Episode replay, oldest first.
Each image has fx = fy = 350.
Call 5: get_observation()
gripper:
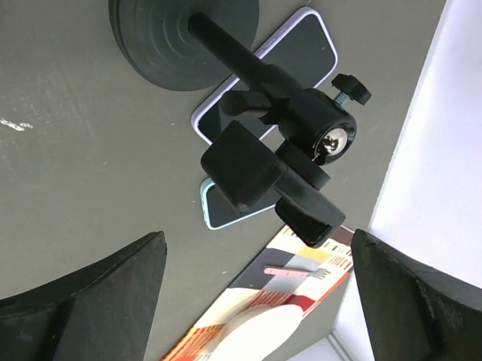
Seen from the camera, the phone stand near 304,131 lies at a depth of 15.5 centimeters.
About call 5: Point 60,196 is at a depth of 31.1 centimeters.
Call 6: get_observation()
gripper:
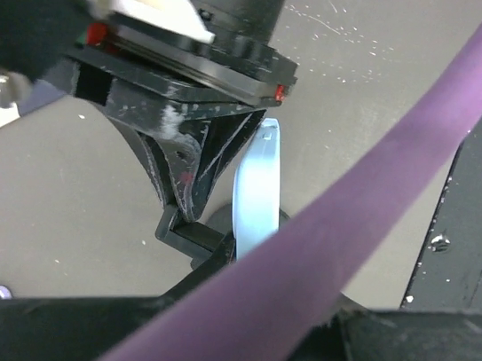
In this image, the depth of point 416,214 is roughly 35.4 centimeters.
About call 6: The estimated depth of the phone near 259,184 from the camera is 9.8 centimeters.
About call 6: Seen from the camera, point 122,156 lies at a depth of 39.6 centimeters.
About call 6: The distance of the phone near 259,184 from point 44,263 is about 39.7 centimeters.
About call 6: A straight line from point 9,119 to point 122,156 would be 14.3 centimeters long.
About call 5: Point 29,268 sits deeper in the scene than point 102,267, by 24.1 centimeters.
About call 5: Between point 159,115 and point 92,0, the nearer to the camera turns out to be point 92,0.
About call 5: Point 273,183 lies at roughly 13.9 centimeters from the camera.
